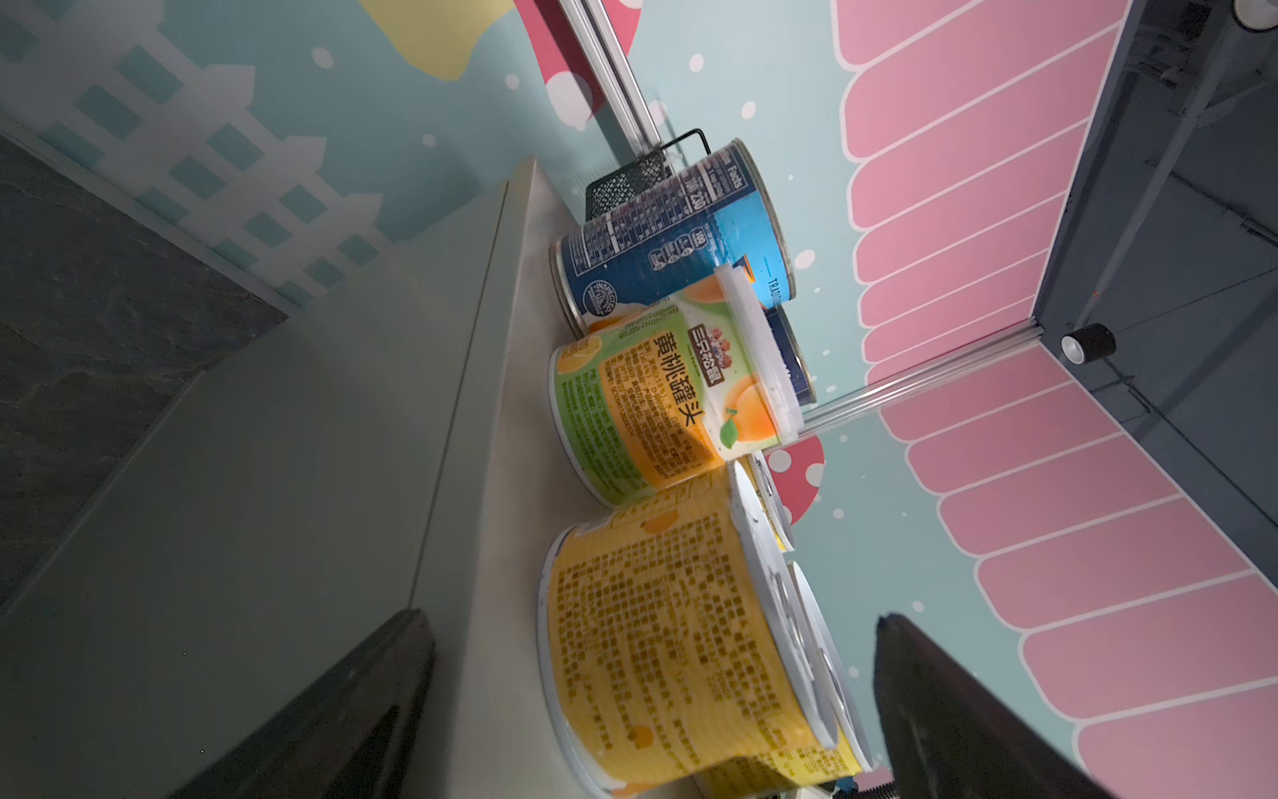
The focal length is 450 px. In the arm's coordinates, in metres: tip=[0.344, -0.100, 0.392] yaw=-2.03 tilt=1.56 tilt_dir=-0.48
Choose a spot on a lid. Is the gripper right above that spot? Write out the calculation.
Lid: at (765, 373)
Spot straight below the gripper: (643, 643)
Gap right in the image ≈ -0.012 m, after correcting for the viewing angle (in raw pixels, the point is right of the landing spot)
Gap up in the image ≈ 0.054 m
Image right, in the arm's axes = (cos(yaw), sin(yaw)) = (cos(-2.03), sin(-2.03)) = (-0.443, -0.896)
Image up, in the arm's axes = (-sin(yaw), cos(yaw)) = (0.896, -0.443)
Move = gap right · image right + gap up · image up = -0.012 · (-0.443, -0.896) + 0.054 · (0.896, -0.443) = (0.054, -0.013) m
Goal = tip + move = (0.344, -0.100) + (0.054, -0.013) = (0.398, -0.113) m
Length of the move = √(0.054² + (-0.013)²) = 0.056 m
Lined up (within 0.02 m)? 0.056 ≥ 0.02, so no
